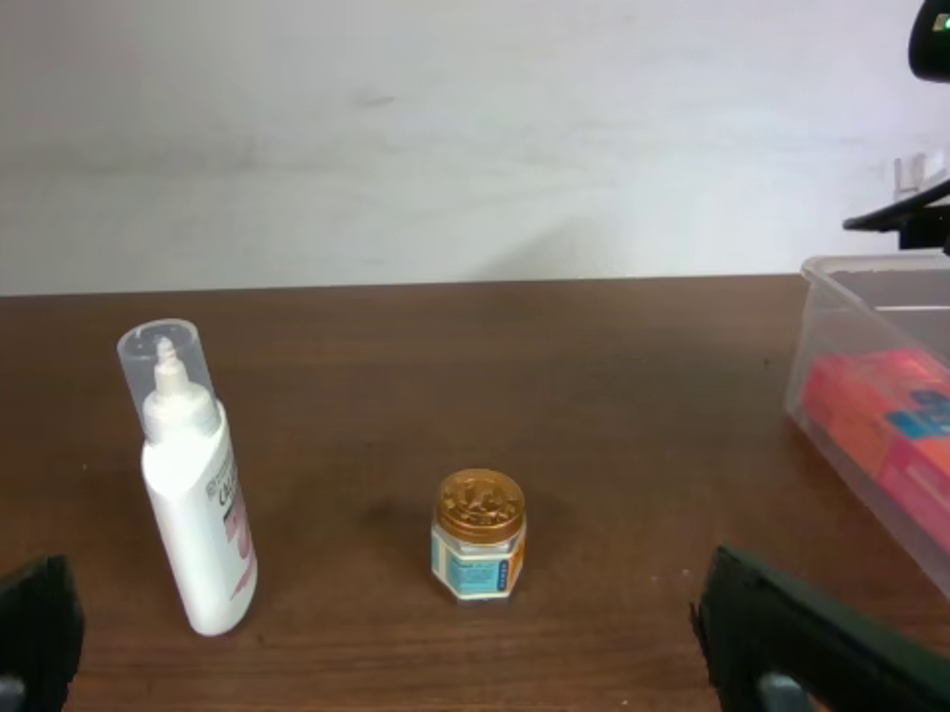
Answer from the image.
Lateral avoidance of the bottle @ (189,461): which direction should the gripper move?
right
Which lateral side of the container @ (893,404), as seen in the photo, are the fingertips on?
left
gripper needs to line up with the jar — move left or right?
right
